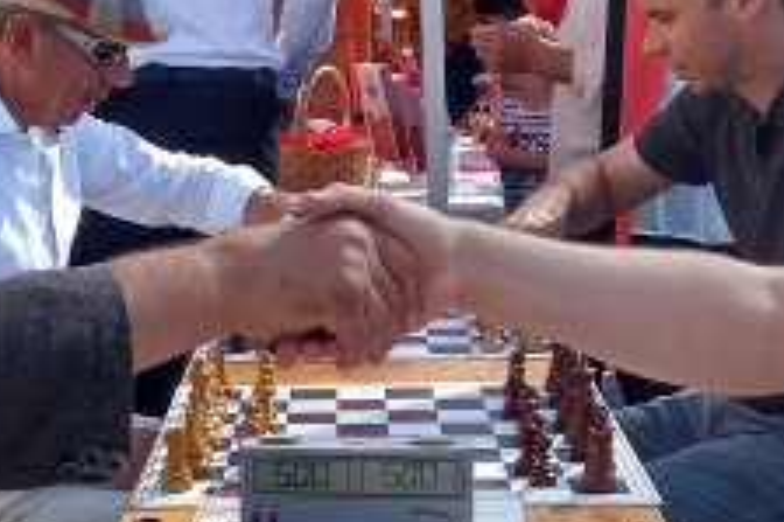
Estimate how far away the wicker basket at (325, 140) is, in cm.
484.4
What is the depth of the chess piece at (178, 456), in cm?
269.2
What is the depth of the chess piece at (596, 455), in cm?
262.9
